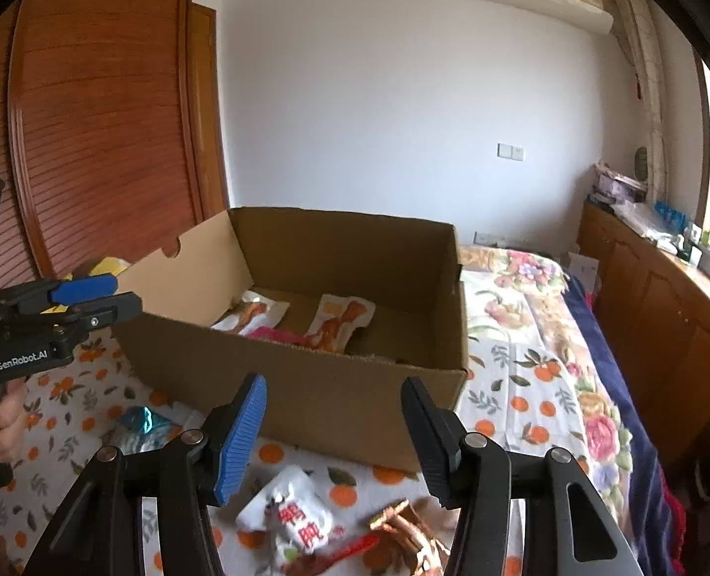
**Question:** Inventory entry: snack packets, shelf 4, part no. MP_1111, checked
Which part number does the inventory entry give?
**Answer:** The part number given is MP_1111.

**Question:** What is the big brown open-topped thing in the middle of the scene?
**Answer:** A cardboard box

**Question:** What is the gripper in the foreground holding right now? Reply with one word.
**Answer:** Nothing

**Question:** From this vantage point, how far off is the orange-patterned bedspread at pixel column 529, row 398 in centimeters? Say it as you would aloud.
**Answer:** twenty-six centimetres

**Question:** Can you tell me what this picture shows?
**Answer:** A black gripper faces an open cardboard box with snack packets in it, set on a fruit-patterned cloth in a room with white walls and wooden furniture.

